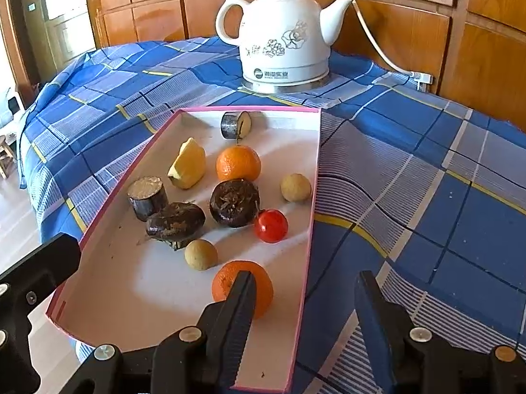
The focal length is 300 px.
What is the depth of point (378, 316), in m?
0.088
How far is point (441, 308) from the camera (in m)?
0.195
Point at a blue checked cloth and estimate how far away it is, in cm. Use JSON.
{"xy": [498, 237], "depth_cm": 24.4}
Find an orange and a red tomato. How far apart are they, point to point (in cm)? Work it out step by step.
Orange: pixel (237, 161), depth: about 25.6 cm
Red tomato: pixel (272, 224), depth: about 22.1 cm
Gap across the image: about 6.3 cm
Depth gap = 25.6 - 22.1 = 3.5 cm
Distance = sqrt(gap across the image^2 + depth gap^2) = sqrt(6.3^2 + 3.5^2) = 7.2 cm
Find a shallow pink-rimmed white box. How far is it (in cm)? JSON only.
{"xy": [133, 292], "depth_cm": 19.5}
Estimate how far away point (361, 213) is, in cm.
24.2
